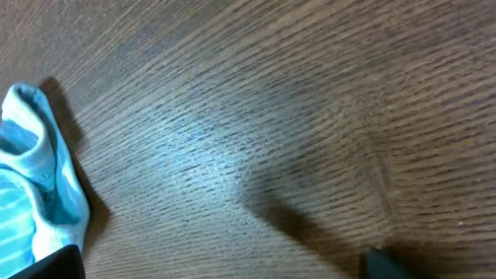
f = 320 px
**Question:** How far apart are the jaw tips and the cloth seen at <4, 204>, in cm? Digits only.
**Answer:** 16.0

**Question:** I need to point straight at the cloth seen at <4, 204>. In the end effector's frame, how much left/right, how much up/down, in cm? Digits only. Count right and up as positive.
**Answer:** -13.4, -3.7

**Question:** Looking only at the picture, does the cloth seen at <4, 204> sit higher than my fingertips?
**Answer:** yes

